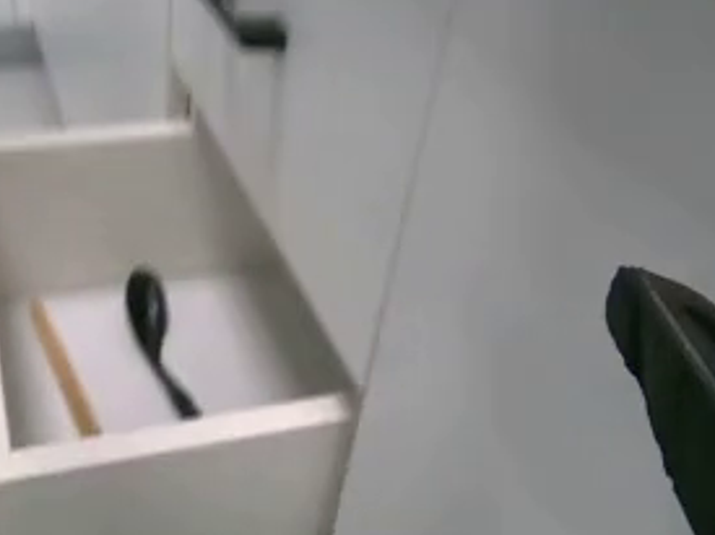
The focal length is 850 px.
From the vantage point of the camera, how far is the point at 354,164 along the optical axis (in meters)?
0.369

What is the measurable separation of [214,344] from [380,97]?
37.2 centimetres

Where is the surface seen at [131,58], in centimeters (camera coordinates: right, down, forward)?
(-21.2, -19.5, 78.2)

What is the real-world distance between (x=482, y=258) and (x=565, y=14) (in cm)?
8.3

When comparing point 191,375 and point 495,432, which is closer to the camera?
point 495,432

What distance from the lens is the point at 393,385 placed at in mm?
361

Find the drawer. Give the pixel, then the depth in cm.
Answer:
[157,455], 39.4 cm

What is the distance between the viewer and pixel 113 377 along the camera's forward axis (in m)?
0.620

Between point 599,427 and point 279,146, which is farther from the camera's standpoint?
point 279,146

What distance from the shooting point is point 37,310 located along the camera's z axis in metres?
0.658

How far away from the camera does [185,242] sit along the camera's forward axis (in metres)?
0.694

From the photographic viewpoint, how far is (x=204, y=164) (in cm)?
66.1

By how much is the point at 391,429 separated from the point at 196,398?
284mm

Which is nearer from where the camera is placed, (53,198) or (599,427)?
(599,427)

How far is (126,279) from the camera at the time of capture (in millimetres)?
693

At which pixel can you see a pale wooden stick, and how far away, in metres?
(68,377), 0.610 metres

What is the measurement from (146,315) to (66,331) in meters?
0.066

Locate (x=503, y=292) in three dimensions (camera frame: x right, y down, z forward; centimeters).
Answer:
(4.5, 0.8, 28.1)

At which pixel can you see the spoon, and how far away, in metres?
[157, 338], 0.645 metres

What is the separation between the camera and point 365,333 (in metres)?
0.377
